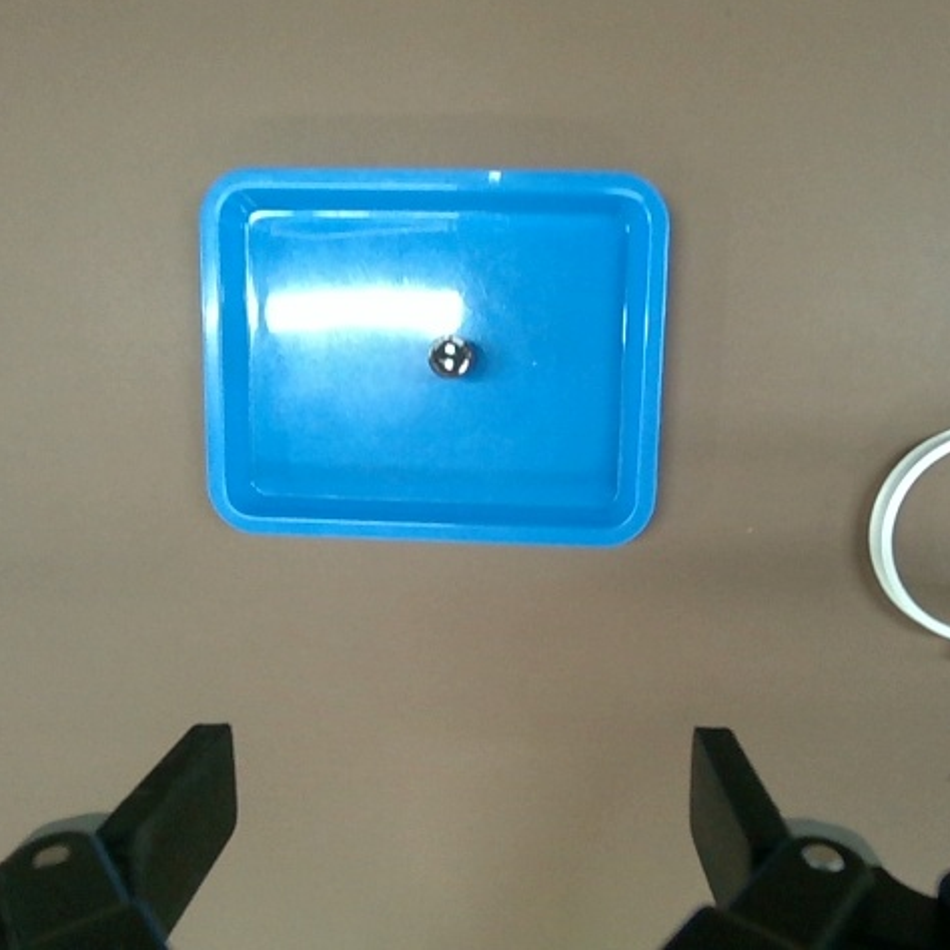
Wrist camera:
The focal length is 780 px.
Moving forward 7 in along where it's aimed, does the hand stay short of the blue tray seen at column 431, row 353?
yep

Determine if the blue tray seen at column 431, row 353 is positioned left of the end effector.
yep

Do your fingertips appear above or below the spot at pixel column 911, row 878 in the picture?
above

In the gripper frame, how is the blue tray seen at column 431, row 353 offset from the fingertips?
left 1.8 in / up 4.5 in / forward 15.2 in

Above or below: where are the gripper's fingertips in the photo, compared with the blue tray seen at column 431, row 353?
below

